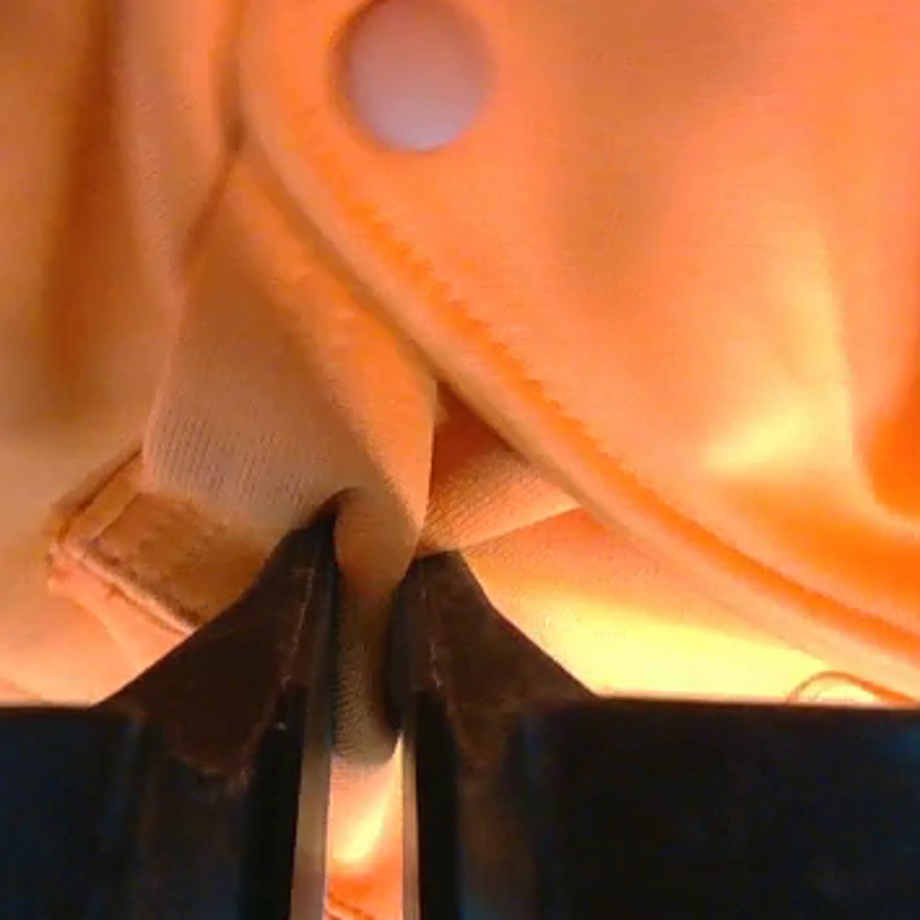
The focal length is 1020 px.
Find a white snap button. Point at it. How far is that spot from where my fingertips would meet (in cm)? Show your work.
Where the fingertips would meet: at (360, 541), depth ~ 14.9 cm
White snap button: at (414, 68), depth ~ 10.8 cm
Forward = object depth - fingertip depth = 10.8 - 14.9 = -4.1 cm
Right of the fingertips ~ 0.6 cm
Down from the fingertips ~ -5.5 cm
Straight-line distance = sqrt(forward**2 + right**2 + down**2) = sqrt((-4.1)**2 + 0.6**2 + (-5.5)**2) = 6.9 cm
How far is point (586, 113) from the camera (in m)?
0.11
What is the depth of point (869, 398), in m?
0.12
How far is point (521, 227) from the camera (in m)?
0.11
